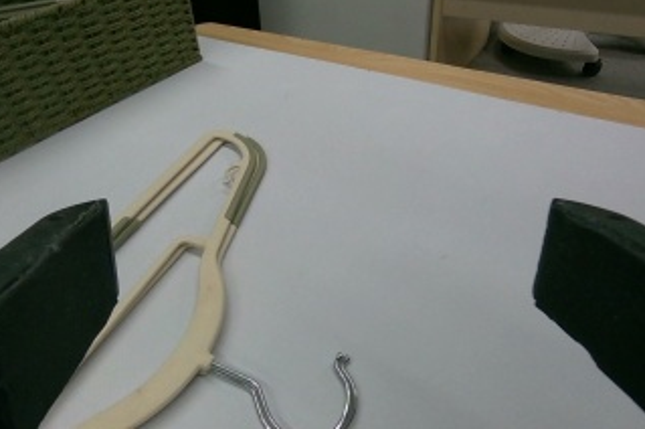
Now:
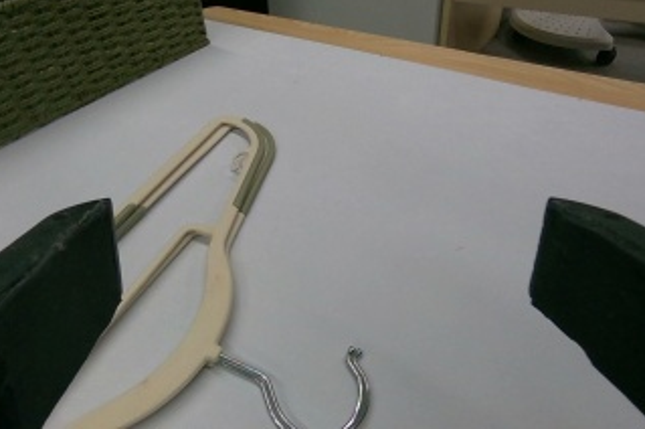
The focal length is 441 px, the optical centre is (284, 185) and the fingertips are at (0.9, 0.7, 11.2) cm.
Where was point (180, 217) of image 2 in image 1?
[174, 229]
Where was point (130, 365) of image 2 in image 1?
[124, 374]
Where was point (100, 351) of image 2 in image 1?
[93, 360]
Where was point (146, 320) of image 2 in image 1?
[140, 331]
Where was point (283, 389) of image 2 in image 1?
[273, 395]
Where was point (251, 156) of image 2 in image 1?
[243, 169]
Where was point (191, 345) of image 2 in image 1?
[183, 354]
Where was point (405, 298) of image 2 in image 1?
[392, 305]
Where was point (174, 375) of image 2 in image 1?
[168, 383]
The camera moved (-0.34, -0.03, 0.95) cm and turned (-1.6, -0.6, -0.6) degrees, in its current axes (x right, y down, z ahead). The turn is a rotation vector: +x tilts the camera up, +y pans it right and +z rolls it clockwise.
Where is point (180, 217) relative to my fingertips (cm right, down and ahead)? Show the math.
Match in image 1: (174, 229)
Lens distortion: small
Without the rotation = (174, 229) rotated by (1.6, 0.6, 0.6) degrees = (179, 215)
Parallax in y = 215 - 217 = -2 px, too small to triangulate
Depth by eye ≈ 32.1 cm
Right of the camera = (x - centre x) · depth / focal length = (180 - 284) · 32.1 / 441 = -7.6 cm
Down from the camera = (y - centre y) · depth / focal length = (217 - 185) · 32.1 / 441 = 2.3 cm
Offset = (right, down, depth) - fingertips = (-7.6, 2.3, 32.1) - (0.9, 0.7, 11.2) = (-8.5, 1.6, 20.9) cm
Would the fingertips close on that exact spot? no
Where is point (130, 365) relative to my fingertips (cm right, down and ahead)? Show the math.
Match in image 1: (124, 374)
Lens distortion: small
Without the rotation = (124, 374) rotated by (1.6, 0.6, 0.6) degrees = (129, 357)
Parallax in y = 357 - 365 = -8 px, too small to triangulate
Depth by eye ≈ 23.3 cm
Right of the camera = (x - centre x) · depth / focal length = (130 - 284) · 23.3 / 441 = -8.1 cm
Down from the camera = (y - centre y) · depth / focal length = (365 - 185) · 23.3 / 441 = 9.5 cm
Offset = (right, down, depth) - fingertips = (-8.1, 9.5, 23.3) - (0.9, 0.7, 11.2) = (-9.0, 8.8, 12.1) cm
Would the fingertips close on that exact spot? no
